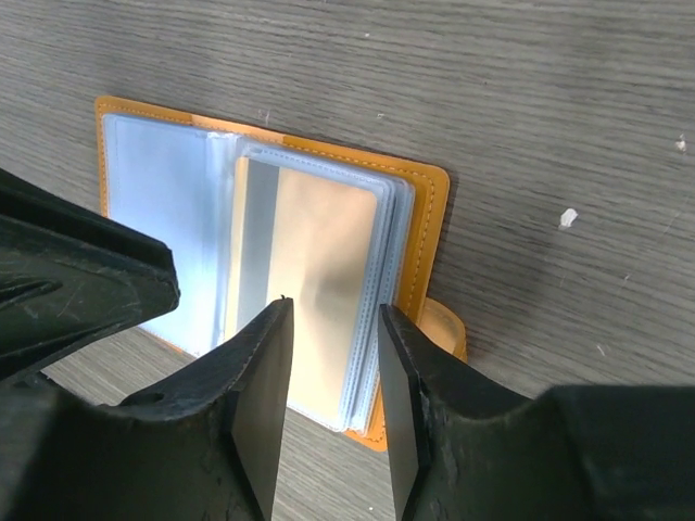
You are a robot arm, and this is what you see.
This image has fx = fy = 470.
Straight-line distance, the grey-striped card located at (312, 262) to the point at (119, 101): 117 mm.
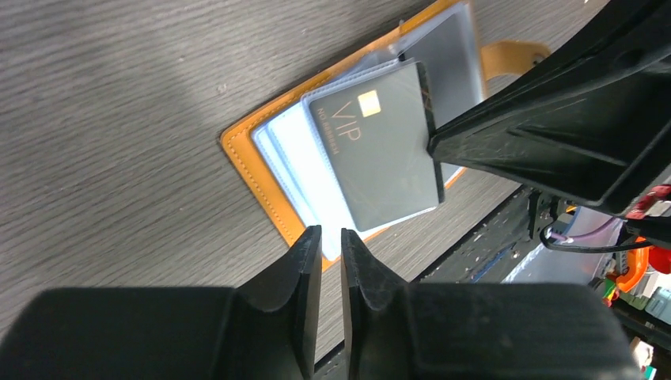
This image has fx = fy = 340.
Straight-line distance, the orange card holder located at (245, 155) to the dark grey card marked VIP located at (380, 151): 65 mm.
